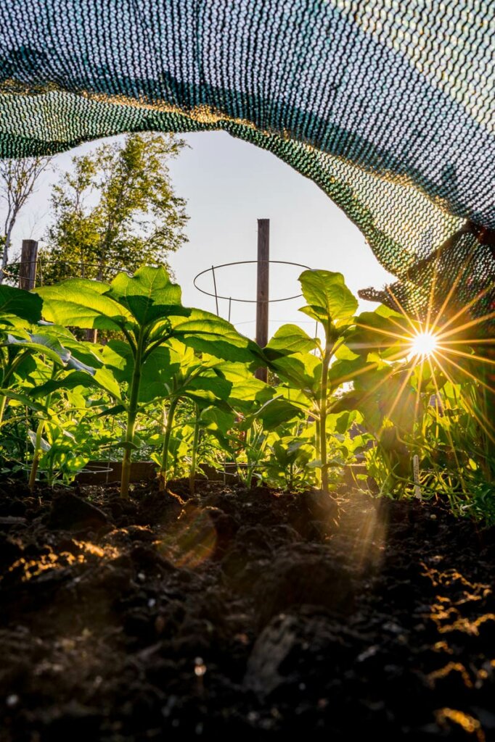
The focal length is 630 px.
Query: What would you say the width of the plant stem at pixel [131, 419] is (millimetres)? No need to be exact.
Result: 12 mm
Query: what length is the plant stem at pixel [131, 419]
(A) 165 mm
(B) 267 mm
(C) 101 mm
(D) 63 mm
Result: B
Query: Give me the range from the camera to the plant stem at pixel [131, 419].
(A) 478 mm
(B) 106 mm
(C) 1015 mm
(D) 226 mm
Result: C
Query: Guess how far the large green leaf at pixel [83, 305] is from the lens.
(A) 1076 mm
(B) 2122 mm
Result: A
